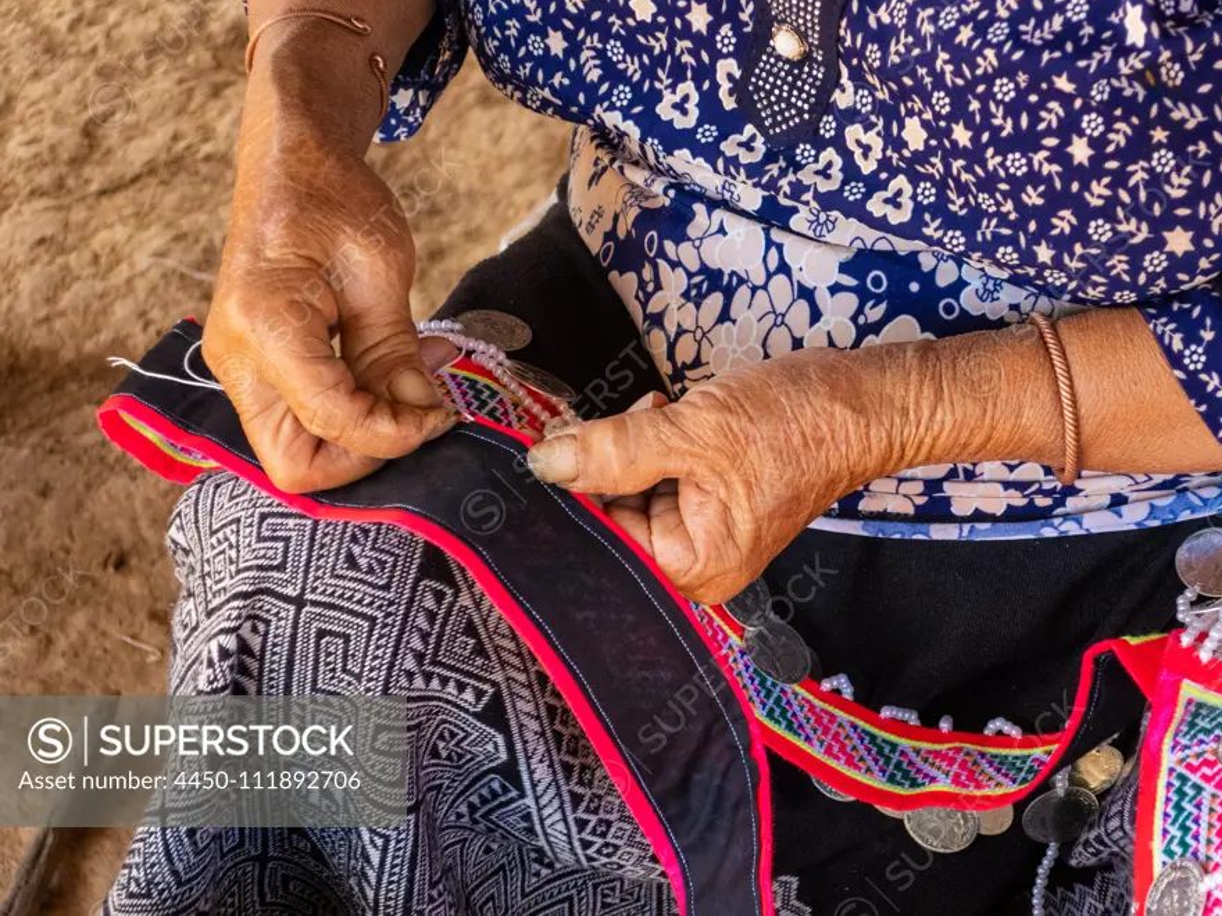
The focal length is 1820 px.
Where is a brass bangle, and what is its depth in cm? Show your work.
Location: (1063, 397)
Edge pixels: (1046, 315), (1075, 480)
Size in the image = sqrt((1075 - 1046)**2 + (480 - 315)**2) = 168 px
True size ~ 5.5 cm
Depth = focal length * true size / size in the image = 1820 * 5.5 / 168 = 59.6 cm
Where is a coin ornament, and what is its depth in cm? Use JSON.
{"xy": [1217, 562], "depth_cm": 64.0}
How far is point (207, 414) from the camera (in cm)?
64.5
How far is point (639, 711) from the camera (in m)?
0.62
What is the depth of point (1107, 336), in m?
0.60
